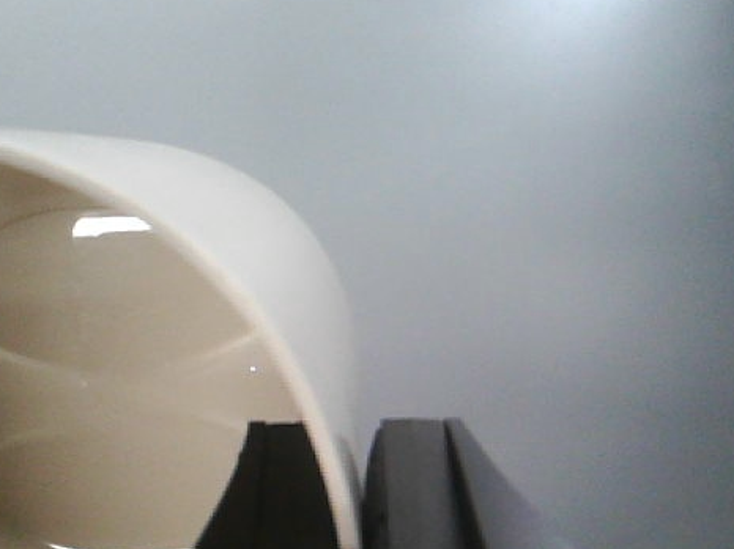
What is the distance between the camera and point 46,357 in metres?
0.166

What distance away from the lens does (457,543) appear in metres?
0.085

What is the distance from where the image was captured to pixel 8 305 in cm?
16.2

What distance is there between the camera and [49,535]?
17.4 centimetres

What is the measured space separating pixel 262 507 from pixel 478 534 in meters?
0.024

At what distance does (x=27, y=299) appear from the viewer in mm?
162

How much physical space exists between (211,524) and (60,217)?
0.317 feet

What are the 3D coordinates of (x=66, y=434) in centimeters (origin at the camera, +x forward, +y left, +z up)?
(16.8, 6.5, -3.5)

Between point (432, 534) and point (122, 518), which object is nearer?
point (432, 534)

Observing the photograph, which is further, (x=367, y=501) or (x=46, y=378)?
(x=46, y=378)

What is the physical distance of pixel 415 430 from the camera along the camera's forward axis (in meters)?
0.104

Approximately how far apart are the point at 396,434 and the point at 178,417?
0.078 meters

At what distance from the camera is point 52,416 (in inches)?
6.62

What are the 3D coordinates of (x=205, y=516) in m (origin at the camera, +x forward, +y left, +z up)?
(0.167, 0.034, -0.052)

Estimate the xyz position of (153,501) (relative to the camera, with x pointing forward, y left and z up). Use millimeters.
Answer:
(168, 46, -49)

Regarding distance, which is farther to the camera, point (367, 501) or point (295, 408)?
point (295, 408)

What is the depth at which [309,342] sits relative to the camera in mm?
133

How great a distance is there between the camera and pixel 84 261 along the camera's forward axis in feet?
0.534

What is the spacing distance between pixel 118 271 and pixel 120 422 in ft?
0.109

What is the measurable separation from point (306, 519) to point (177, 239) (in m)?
0.039
